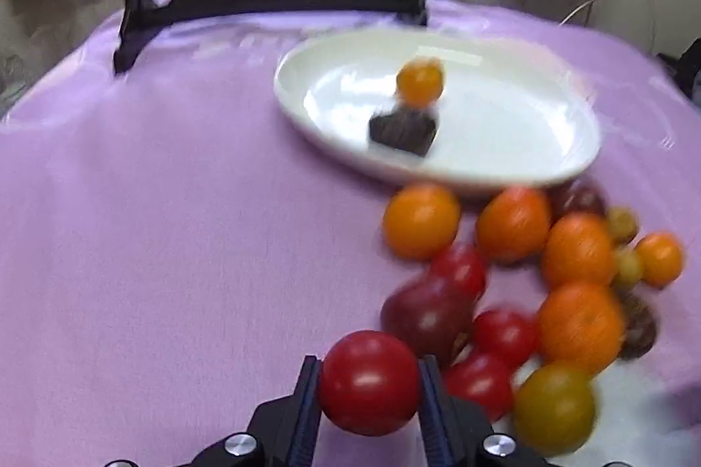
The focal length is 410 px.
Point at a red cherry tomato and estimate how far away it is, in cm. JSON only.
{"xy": [368, 381], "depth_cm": 10.2}
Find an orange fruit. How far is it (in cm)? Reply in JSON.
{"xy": [580, 318], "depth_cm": 16.2}
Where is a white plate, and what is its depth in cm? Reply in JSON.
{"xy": [514, 116], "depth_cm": 31.7}
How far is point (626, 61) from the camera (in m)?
0.47
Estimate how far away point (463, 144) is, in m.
0.28
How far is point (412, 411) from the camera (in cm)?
10.7
